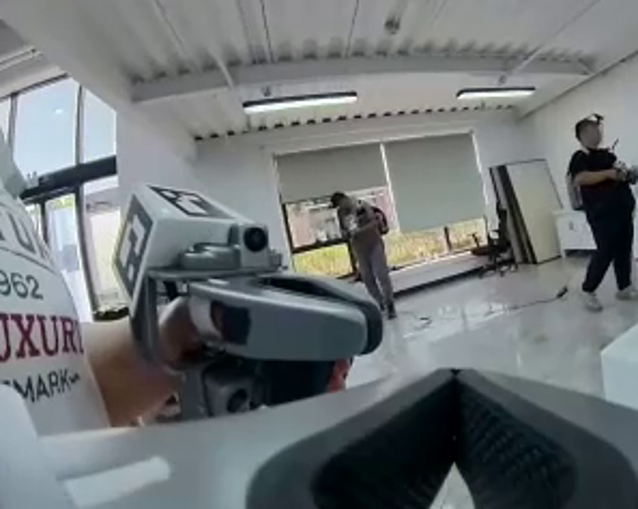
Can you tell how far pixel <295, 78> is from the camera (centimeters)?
Roughly 294 cm

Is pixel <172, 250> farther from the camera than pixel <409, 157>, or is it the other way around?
Pixel <409, 157>

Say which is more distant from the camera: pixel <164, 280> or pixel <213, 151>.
Pixel <213, 151>

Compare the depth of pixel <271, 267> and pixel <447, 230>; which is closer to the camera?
Pixel <271, 267>

